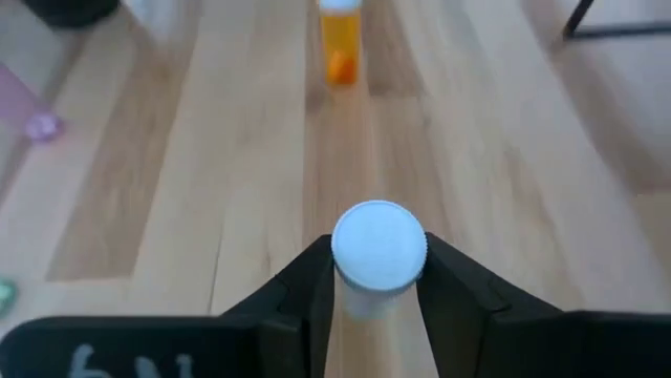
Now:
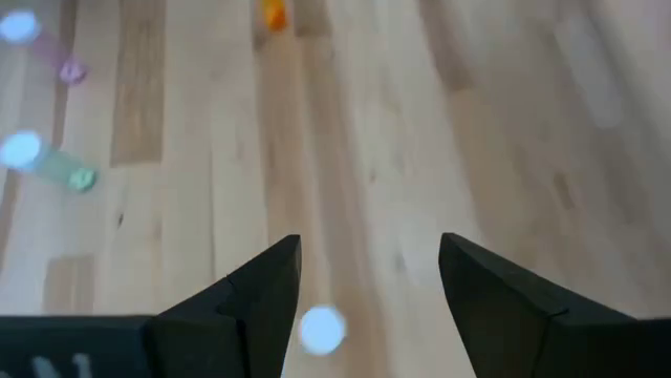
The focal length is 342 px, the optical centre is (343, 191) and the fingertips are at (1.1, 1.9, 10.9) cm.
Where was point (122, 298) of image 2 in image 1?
out of view
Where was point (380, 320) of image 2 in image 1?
out of view
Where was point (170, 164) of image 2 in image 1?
[145, 278]
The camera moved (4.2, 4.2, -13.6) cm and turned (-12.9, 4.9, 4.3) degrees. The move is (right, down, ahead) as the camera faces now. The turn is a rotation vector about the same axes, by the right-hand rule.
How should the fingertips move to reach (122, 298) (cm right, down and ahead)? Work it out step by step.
Match in image 1: out of view, so can't triangulate
Depth ≈ 25.8 cm
Right of the camera ≈ -16.9 cm
Down from the camera ≈ 8.2 cm
Offset = (right, down, depth) − fingertips = (-16.9, 8.2, 25.8) − (1.1, 1.9, 10.9) = (-18.0, 6.3, 14.9) cm
Is that point where the fingertips would close? no
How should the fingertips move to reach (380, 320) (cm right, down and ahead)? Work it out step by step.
Match in image 1: out of view, so can't triangulate
Depth ≈ 25.2 cm
Right of the camera = (x − centre x) × depth / focal length = (380 − 343) × 25.2 / 342 = 2.7 cm
Down from the camera = (y − centre y) × depth / focal length = (320 − 191) × 25.2 / 342 = 9.5 cm
Offset = (right, down, depth) − fingertips = (2.7, 9.5, 25.2) − (1.1, 1.9, 10.9) = (1.6, 7.6, 14.3) cm
Is that point where the fingertips would close? no
